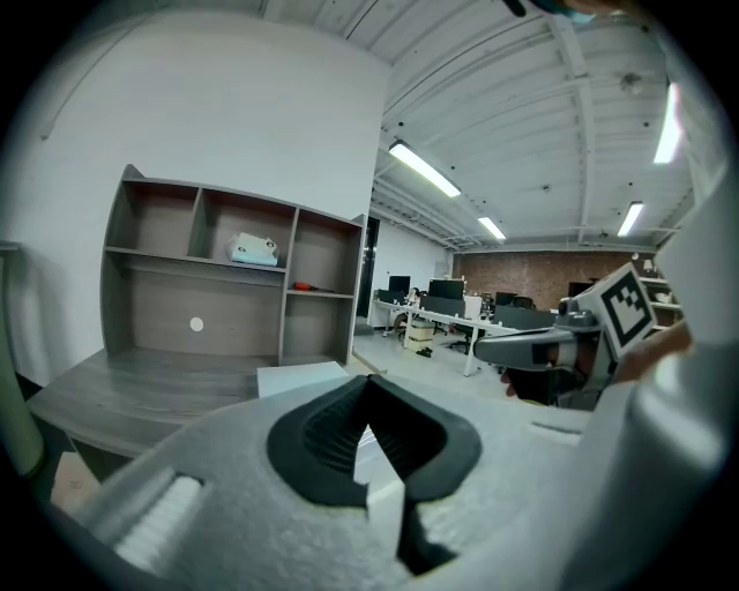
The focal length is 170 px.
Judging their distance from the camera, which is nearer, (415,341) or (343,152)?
(343,152)

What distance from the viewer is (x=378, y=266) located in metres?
3.943

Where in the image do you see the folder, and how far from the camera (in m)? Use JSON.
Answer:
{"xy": [303, 378], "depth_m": 0.420}

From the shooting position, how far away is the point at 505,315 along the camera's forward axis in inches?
67.79

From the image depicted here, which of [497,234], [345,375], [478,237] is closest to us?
[345,375]

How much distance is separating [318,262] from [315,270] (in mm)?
34

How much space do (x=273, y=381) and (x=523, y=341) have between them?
0.488 meters

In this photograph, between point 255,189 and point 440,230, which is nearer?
point 255,189

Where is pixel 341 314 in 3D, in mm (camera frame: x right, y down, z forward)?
(-116, 99, 723)

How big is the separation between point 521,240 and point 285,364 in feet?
17.966

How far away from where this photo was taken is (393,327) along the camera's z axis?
415.8 centimetres

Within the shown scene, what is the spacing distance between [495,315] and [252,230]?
93.76 inches

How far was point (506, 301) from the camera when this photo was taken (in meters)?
3.550

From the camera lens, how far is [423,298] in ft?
9.072

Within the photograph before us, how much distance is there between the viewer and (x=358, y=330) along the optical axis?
142.06 inches

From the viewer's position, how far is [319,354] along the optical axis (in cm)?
70.6

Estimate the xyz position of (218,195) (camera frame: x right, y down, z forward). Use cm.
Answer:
(-46.4, -29.6, 40.1)

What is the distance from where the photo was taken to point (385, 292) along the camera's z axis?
357.6cm
